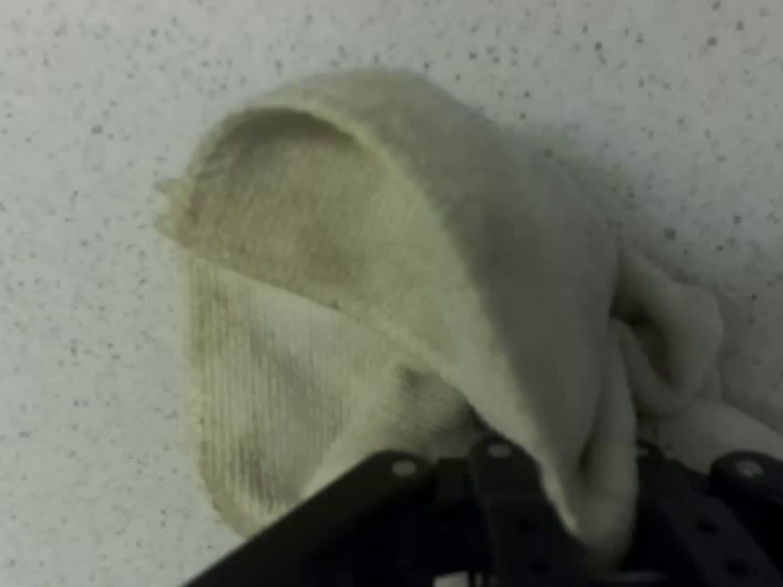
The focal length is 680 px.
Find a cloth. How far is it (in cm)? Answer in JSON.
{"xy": [483, 299], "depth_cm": 12.2}
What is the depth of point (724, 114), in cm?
15.6
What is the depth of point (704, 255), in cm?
16.8
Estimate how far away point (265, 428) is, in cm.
17.2
